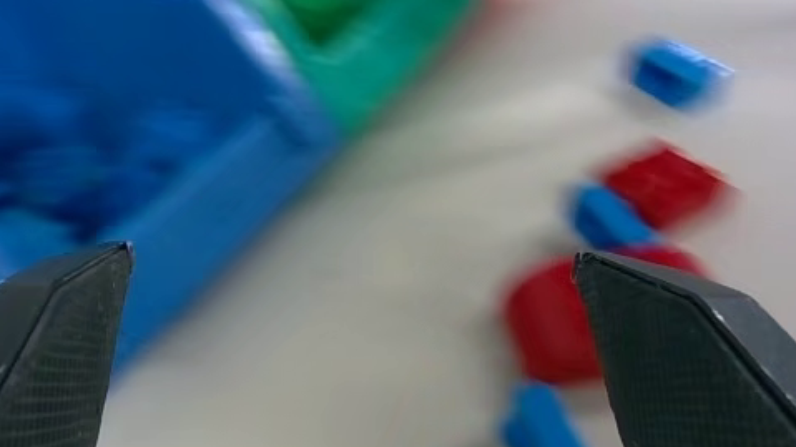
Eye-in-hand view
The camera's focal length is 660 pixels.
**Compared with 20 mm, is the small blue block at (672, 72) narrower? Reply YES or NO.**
NO

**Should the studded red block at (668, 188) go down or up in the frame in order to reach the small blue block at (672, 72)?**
Up

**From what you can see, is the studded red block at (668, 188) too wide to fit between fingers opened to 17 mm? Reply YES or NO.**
YES

